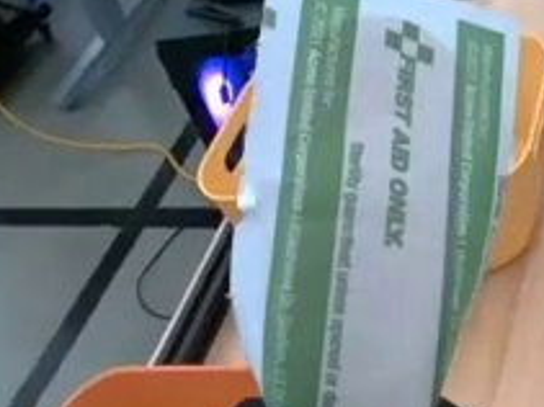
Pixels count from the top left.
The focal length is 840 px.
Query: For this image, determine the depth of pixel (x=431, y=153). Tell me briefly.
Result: 10cm.
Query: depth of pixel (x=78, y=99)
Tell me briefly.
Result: Estimated at 270cm.
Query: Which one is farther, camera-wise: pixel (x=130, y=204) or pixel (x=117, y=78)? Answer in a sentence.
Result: The more distant is pixel (x=117, y=78).
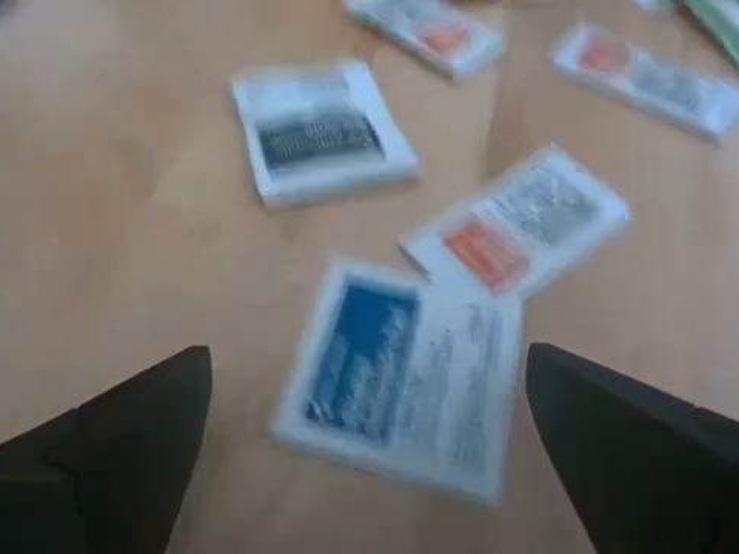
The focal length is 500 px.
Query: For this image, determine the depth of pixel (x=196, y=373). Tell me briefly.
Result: 9cm.
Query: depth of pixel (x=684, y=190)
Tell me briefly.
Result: Estimated at 16cm.
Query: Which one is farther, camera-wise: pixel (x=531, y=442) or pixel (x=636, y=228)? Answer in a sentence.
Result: The more distant is pixel (x=636, y=228).
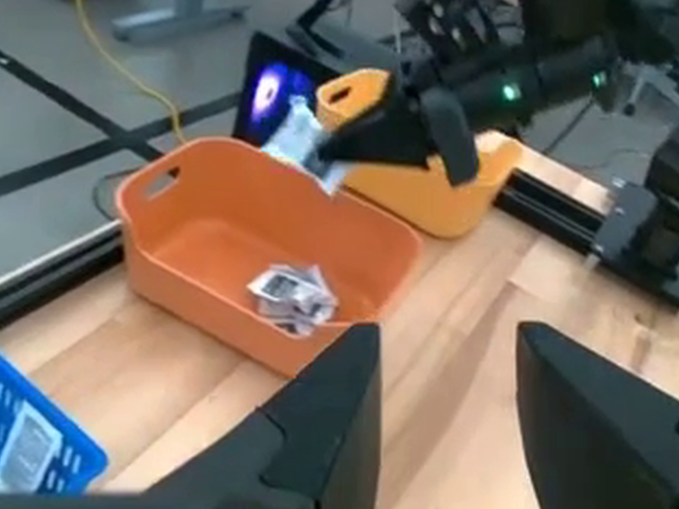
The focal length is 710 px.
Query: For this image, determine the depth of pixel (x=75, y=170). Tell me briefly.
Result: 201cm.
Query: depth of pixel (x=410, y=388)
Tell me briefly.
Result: Estimated at 53cm.
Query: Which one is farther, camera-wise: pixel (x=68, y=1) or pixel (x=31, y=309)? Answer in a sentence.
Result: The more distant is pixel (x=68, y=1).
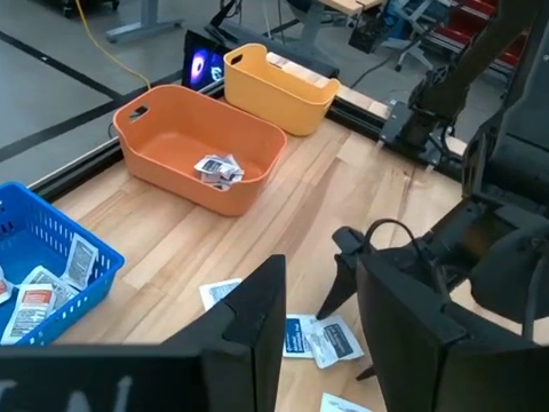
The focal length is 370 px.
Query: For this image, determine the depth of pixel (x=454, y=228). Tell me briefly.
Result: 32cm.
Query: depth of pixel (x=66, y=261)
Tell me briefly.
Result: Estimated at 38cm.
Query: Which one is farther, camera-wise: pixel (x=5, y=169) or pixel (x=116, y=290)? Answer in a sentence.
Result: The more distant is pixel (x=5, y=169).
